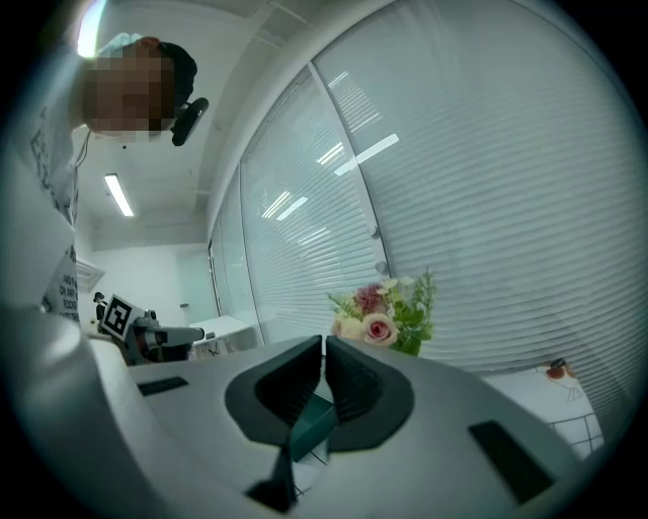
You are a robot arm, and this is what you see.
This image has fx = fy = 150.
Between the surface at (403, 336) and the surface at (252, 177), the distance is 53.5 inches.
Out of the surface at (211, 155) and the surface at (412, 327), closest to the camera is the surface at (412, 327).
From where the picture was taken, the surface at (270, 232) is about 34.9 inches away.
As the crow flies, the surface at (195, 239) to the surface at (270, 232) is 147.3 inches.
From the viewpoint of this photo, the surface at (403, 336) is 7.1 inches away.
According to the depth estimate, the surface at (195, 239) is 124.2 inches from the camera.
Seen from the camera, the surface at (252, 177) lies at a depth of 42.1 inches.
